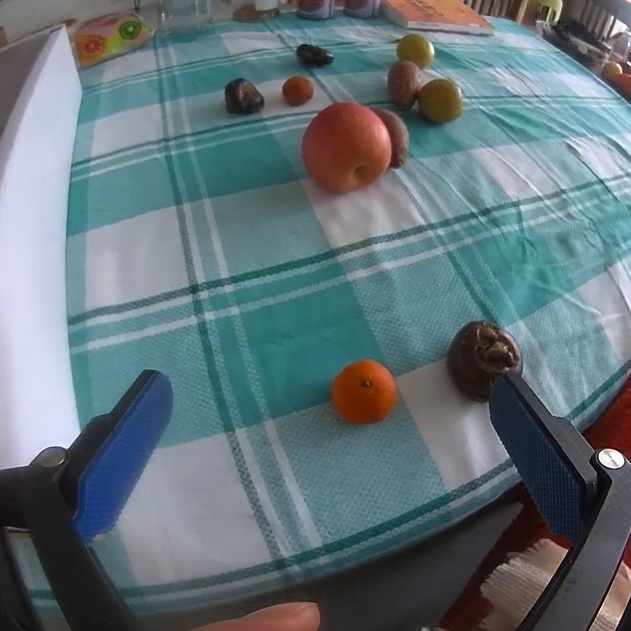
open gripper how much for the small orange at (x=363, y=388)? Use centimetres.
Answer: 3.4 cm.
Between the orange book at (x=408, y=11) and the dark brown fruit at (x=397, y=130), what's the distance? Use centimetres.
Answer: 43.2 cm.
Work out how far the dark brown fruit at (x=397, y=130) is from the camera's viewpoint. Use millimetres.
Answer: 313 mm.
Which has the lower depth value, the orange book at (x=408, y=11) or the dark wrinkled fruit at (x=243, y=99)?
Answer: The dark wrinkled fruit.
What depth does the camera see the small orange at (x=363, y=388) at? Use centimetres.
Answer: 19.2 cm.
